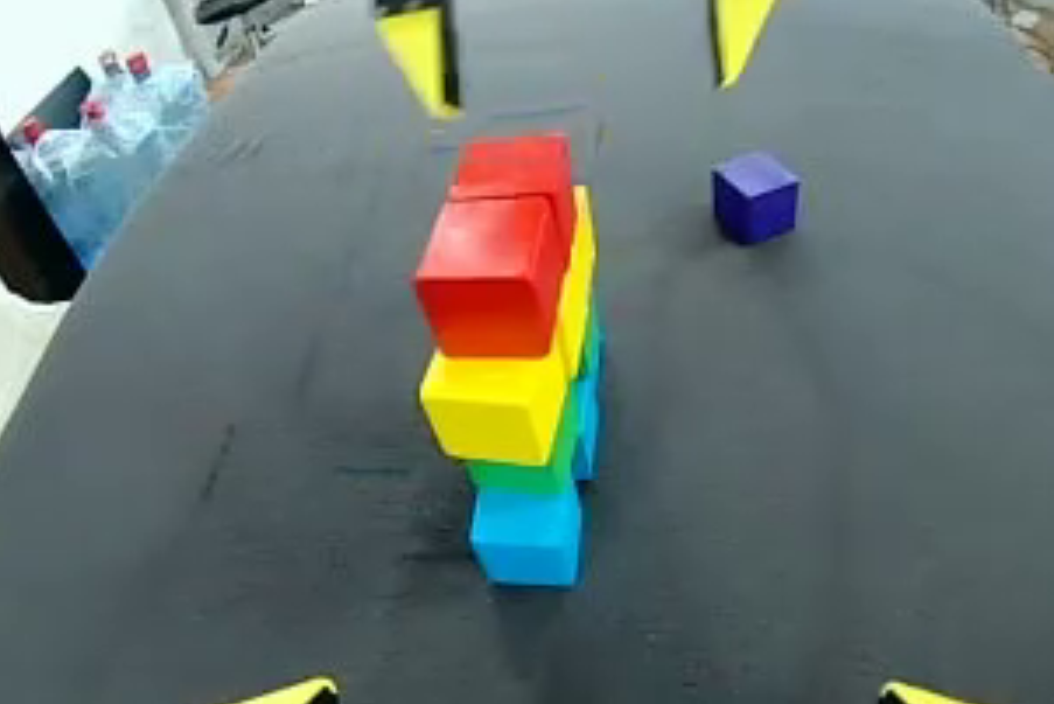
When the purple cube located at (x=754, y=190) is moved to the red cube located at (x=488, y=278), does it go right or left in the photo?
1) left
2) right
1)
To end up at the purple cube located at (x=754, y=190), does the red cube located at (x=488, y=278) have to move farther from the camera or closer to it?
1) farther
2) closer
1)
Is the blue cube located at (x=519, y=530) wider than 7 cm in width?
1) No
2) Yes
1)
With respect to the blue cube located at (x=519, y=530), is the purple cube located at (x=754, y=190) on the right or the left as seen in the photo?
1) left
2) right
2)
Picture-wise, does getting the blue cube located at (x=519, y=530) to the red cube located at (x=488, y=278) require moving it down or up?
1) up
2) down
1)
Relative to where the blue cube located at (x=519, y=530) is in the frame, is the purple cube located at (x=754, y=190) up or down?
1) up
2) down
1)
